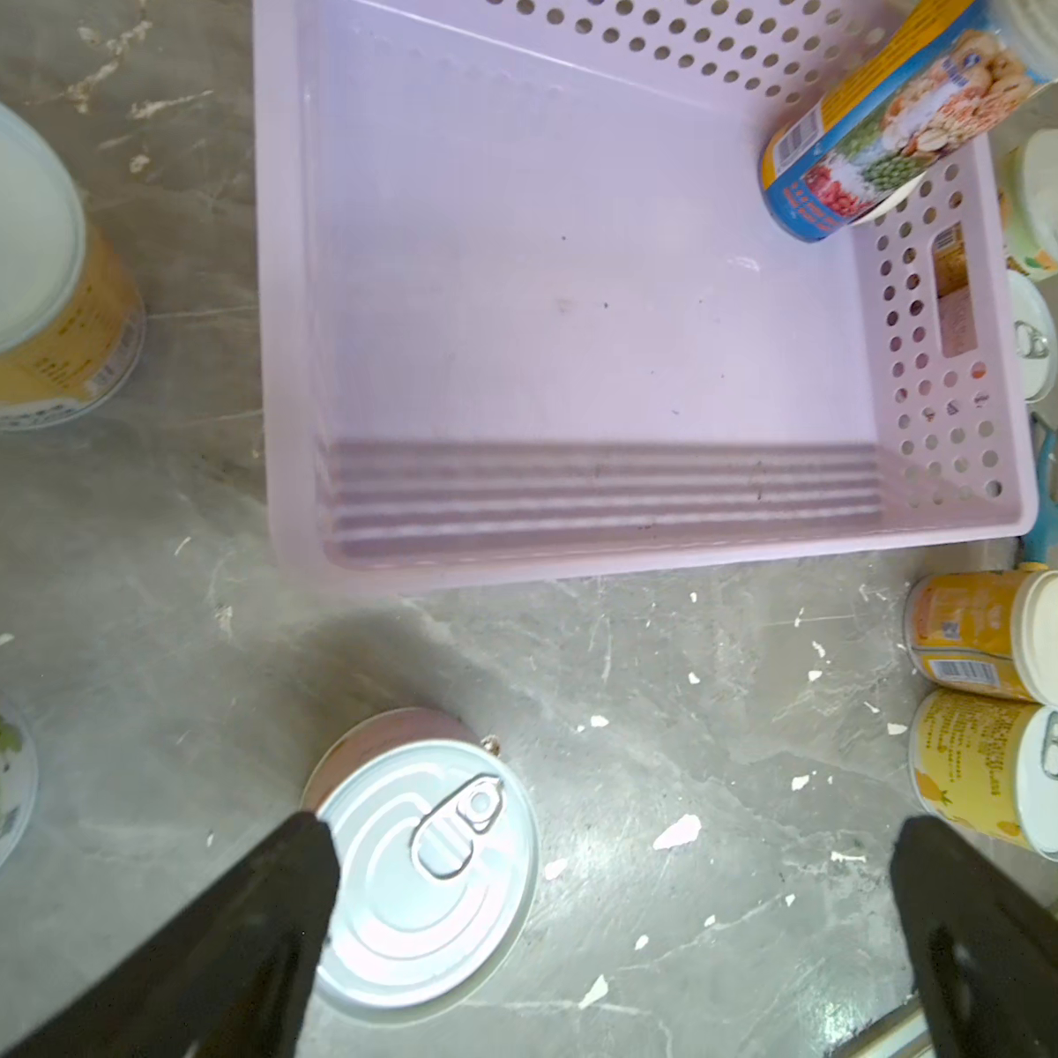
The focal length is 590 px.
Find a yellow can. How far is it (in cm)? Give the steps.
Position in the image: (1002, 633)
Edges: (992, 694), (1013, 570)
Size in pixels = sqrt((1013 - 992)^2 + (694 - 570)^2) = 126 px
Actual size: about 6.5 cm
Depth = focal length * actual size / size in pixels = 590 * 6.5 / 126 = 30.4 cm
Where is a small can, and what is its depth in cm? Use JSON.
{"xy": [1002, 758], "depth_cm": 30.9}
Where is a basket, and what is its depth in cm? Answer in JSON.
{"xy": [579, 376], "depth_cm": 28.8}
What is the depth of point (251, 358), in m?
0.228
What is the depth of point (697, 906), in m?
0.285
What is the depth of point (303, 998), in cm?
8.7
